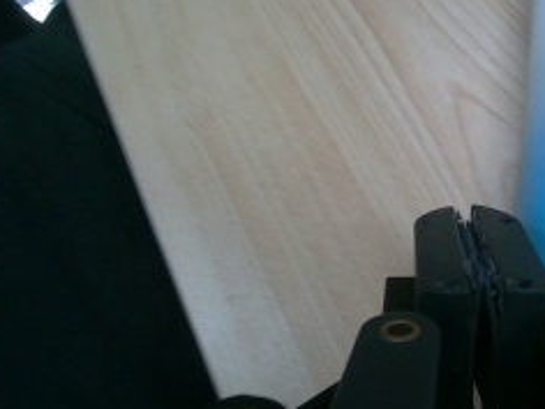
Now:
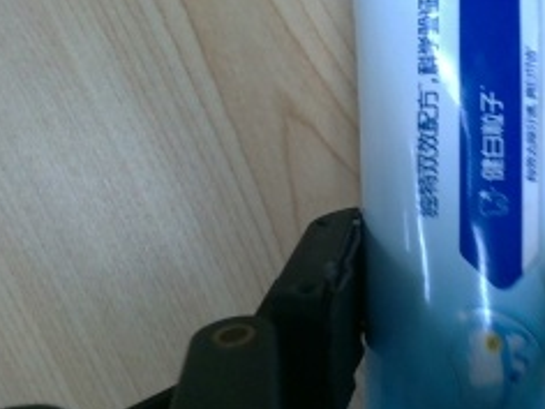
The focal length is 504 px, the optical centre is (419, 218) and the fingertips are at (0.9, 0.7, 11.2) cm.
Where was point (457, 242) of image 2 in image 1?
out of view
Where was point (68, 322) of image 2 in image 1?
[288, 268]
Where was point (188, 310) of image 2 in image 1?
[385, 247]
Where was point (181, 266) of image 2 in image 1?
[380, 214]
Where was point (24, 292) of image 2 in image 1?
[255, 247]
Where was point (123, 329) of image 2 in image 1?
[332, 268]
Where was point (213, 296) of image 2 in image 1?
[406, 234]
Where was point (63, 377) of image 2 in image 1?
[282, 315]
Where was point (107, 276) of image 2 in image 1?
[320, 227]
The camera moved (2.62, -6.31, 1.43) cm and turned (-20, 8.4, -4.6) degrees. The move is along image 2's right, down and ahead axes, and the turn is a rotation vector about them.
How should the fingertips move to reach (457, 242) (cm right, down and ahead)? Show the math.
Same point in image 1: out of view, so can't triangulate
Depth by eye ≈ 7.3 cm
Right of the camera = (x - centre x) × depth / focal length = (457 - 419) × 7.3 / 504 = 0.6 cm
Down from the camera = (y - centre y) × depth / focal length = (242 - 218) × 7.3 / 504 = 0.3 cm
From the fingertips = (right, down, depth) - fingertips = (0.6, 0.3, 7.3) - (0.9, 0.7, 11.2) = (-0.3, -0.4, -3.9) cm
Is that point where the fingertips would close? maybe
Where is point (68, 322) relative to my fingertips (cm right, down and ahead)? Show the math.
Same point in image 1: (288, 268)
Lens distortion: small
Without the rotation = (288, 268) rotated by (20, -8.4, 4.6) degrees = (203, 72)
Disparity in y = 72 - 322 = -250 px
Pixels from centre = 72 - 218 = -146 px
Depth = (focal length × move down - pixels from centre × move ahead) / disparity = (504 × (-6.31) - (-146) × 1.43) / (-250) = (-3180.24 - (-208.78)) / (-250) = -2971.46 / (-250) = 11.9 cm
Right of the camera = (x - centre x) × depth / focal length = (68 - 419) × 11.9 / 504 = -8.3 cm
Down from the camera = (y - centre y) × depth / focal length = (322 - 218) × 11.9 / 504 = 2.5 cm
From the fingertips = (right, down, depth) - fingertips = (-8.3, 2.5, 11.9) - (0.9, 0.7, 11.2) = (-9.2, 1.8, 0.7) cm
Is that point where the fingertips would close? no
